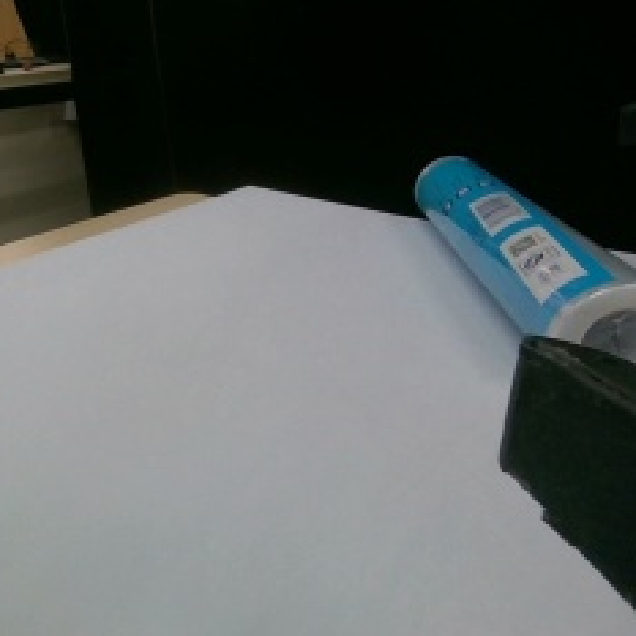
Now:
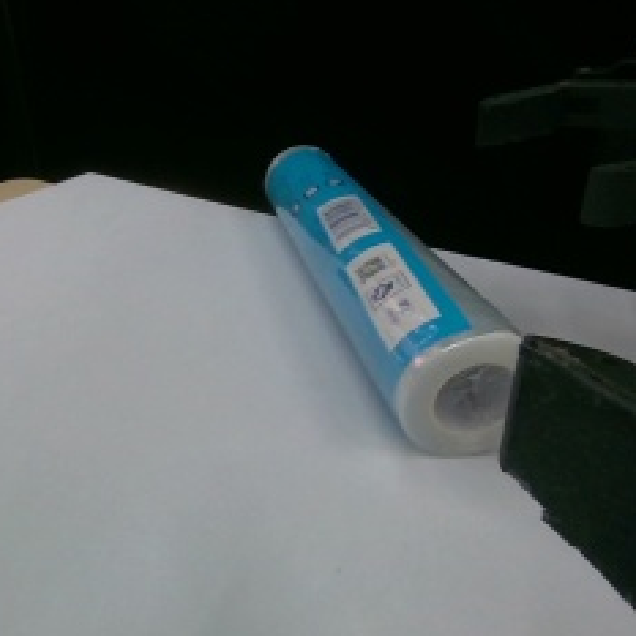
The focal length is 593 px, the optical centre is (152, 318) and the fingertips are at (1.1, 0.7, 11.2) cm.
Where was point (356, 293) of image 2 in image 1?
[509, 265]
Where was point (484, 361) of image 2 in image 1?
[627, 307]
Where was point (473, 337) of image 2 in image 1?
[617, 286]
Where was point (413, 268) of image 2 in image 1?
[562, 242]
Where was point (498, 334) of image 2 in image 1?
out of view
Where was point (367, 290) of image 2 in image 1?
[519, 261]
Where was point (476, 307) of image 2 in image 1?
[620, 267]
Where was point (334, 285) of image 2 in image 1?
[488, 263]
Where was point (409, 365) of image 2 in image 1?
[558, 312]
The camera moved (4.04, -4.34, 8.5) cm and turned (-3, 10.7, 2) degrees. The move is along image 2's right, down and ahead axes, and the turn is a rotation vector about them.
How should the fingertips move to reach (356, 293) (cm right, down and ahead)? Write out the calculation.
In image 1: (509, 265)
Lens distortion: small
With the camera's turn undone = (509, 265) rotated by (3, -10.7, -2) degrees = (371, 230)
Shift in y = 230 − 293 = -63 px
Pixels from centre = 230 − 318 = -88 px
Depth = (focal length × move down − pixels from centre × move ahead) / shift = (593 × (-4.34) − (-88) × 8.5) / (-63) = (-2573.62 − (-748)) / (-63) = -1825.62 / (-63) = 29.0 cm
Right of the camera = (x − centre x) × depth / focal length = (356 − 152) × 29.0 / 593 = 10.0 cm
Down from the camera = (y − centre y) × depth / focal length = (293 − 318) × 29.0 / 593 = -1.2 cm
From the fingertips = (right, down, depth) − fingertips = (10.0, -1.2, 29.0) − (1.1, 0.7, 11.2) = (8.9, -1.9, 17.8) cm
Between the fingers? no
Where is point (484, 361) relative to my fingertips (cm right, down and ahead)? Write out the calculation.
In image 1: (627, 307)
Lens distortion: small
With the camera's turn undone = (627, 307) rotated by (3, -10.7, -2) degrees = (467, 266)
Shift in y = 266 − 361 = -95 px
Pixels from centre = 266 − 318 = -52 px
Depth = (focal length × move down − pixels from centre × move ahead) / shift = (593 × (-4.34) − (-52) × 8.5) / (-95) = (-2573.62 − (-442)) / (-95) = -2131.62 / (-95) = 22.4 cm
Right of the camera = (x − centre x) × depth / focal length = (484 − 152) × 22.4 / 593 = 12.5 cm
Down from the camera = (y − centre y) × depth / focal length = (361 − 318) × 22.4 / 593 = 1.6 cm
From the fingertips = (right, down, depth) − fingertips = (12.5, 1.6, 22.4) − (1.1, 0.7, 11.2) = (11.4, 0.9, 11.2) cm
Between the fingers? no
